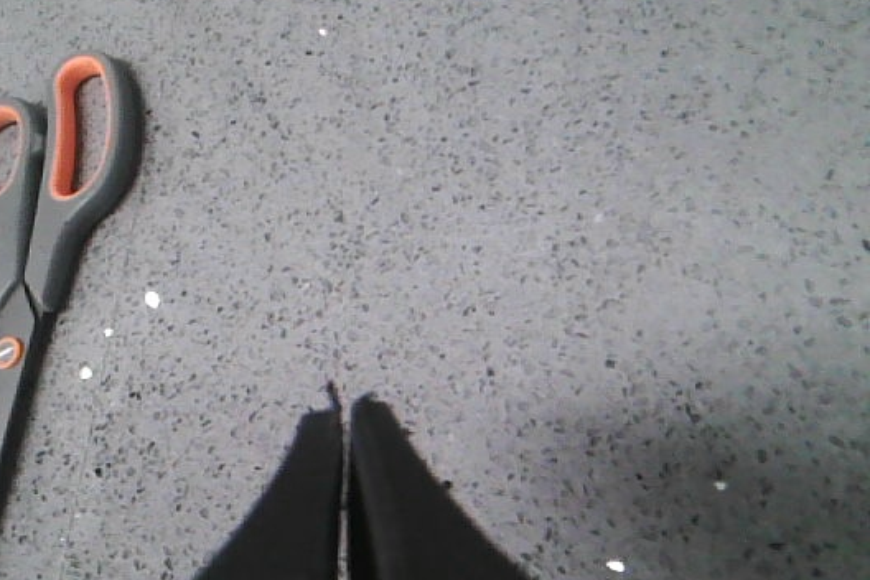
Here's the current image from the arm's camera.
1. How far forward along the gripper's axis does the scissors sit relative to the gripper's fingertips? Report lengths in centimetres.
17.4
2. side-to-side offset of the scissors from fingertips
Report lengths in centimetres. Positive means right.
-10.7
